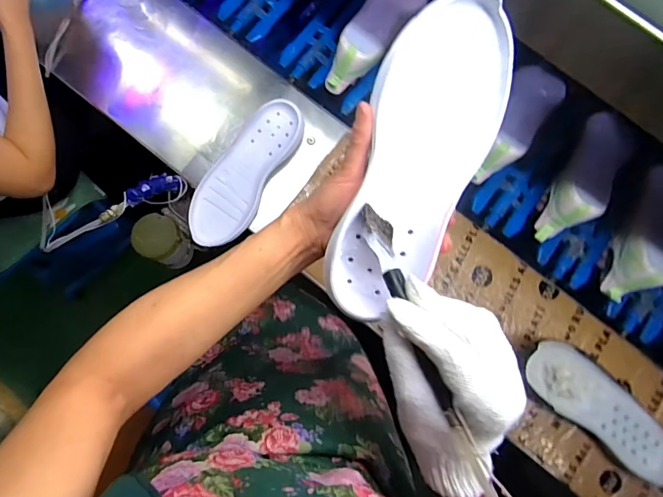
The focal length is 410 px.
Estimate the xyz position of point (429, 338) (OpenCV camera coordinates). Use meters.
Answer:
(0.063, 0.058, 0.287)

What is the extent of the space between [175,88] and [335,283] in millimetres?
971

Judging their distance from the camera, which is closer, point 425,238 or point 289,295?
point 425,238

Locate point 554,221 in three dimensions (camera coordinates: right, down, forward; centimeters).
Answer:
(33.4, -4.5, 66.1)

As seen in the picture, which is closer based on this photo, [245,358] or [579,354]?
[245,358]

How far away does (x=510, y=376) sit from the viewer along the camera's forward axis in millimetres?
304

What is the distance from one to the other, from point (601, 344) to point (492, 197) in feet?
0.863

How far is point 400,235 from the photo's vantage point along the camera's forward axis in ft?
1.162

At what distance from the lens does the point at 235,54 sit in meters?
0.688

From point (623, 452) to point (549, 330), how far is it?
7.05 inches

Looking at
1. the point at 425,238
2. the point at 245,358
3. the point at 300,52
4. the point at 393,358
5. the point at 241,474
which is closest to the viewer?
the point at 241,474

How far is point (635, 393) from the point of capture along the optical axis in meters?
0.667

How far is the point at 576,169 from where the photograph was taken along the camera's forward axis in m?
0.686

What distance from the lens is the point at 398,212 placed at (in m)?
0.349

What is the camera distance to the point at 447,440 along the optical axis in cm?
30.0

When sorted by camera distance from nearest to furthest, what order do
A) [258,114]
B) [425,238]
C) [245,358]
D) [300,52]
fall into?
[425,238]
[245,358]
[258,114]
[300,52]

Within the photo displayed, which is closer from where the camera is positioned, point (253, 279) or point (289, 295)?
point (253, 279)

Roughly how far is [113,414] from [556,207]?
2.102 feet

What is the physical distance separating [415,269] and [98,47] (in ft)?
2.265

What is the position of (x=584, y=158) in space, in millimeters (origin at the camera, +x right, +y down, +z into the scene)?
(392, -144, 680)

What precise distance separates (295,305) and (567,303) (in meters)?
0.409

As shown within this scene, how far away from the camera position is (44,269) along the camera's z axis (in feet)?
3.373

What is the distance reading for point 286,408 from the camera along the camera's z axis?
1.345 ft
